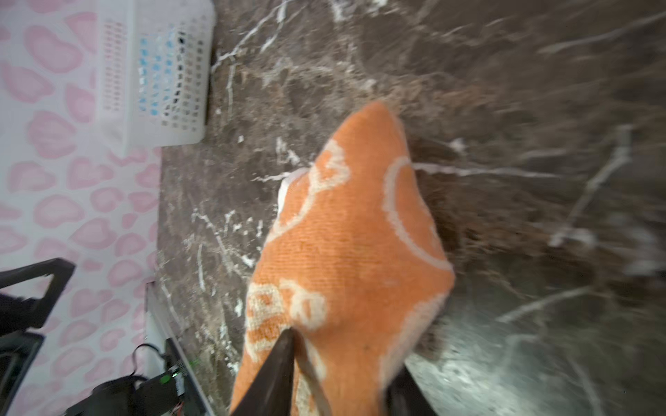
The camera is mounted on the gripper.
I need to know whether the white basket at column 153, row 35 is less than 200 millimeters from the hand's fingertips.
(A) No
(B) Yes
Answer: (A)
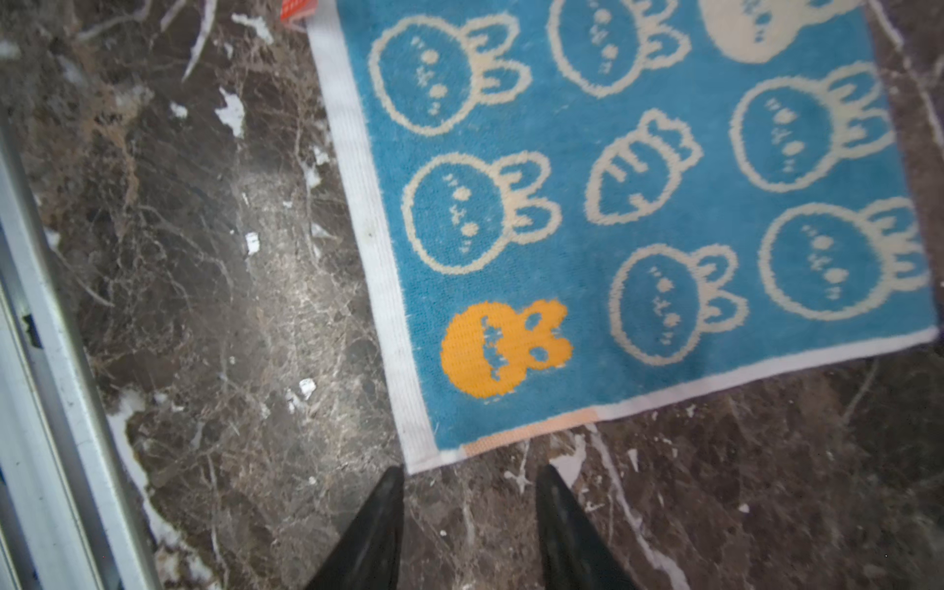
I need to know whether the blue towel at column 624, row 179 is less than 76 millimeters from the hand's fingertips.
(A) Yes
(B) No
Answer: (B)
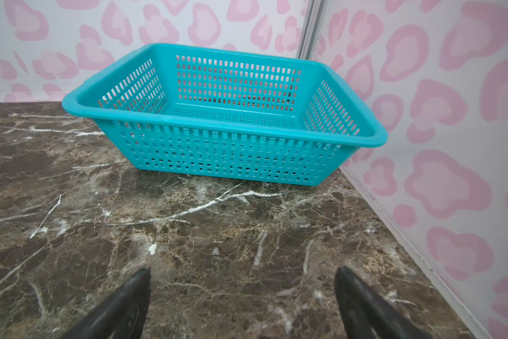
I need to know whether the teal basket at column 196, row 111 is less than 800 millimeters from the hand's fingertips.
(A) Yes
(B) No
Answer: (A)
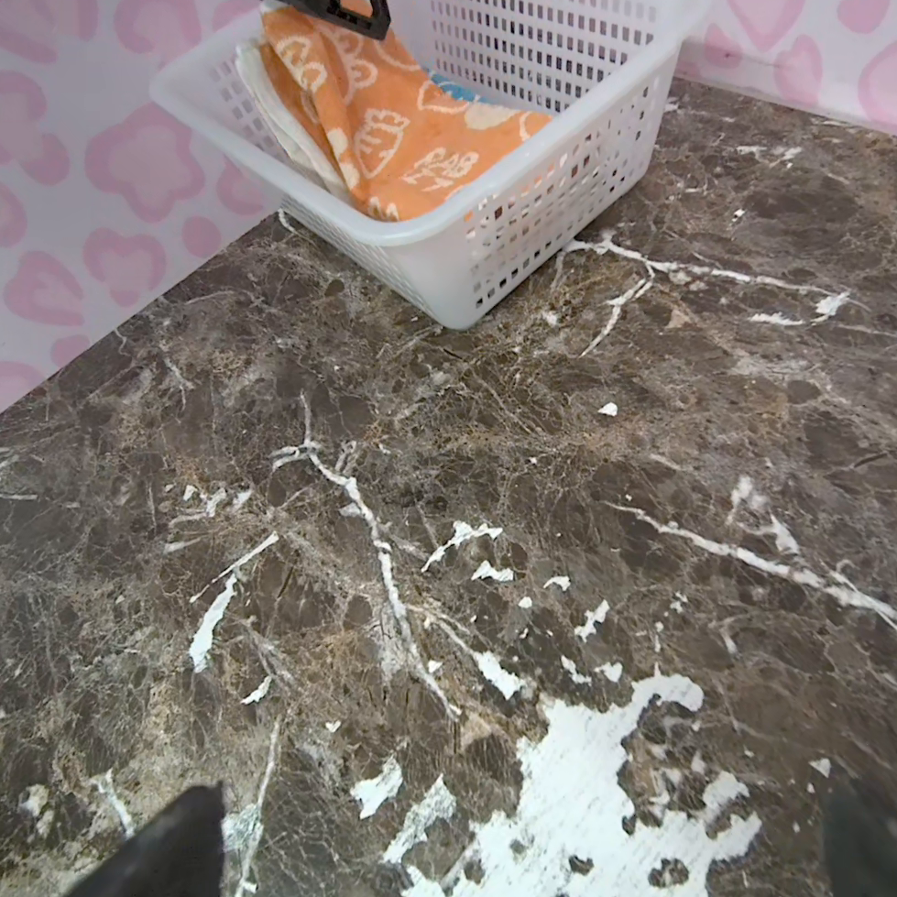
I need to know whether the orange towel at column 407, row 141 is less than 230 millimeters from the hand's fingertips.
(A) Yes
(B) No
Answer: (B)
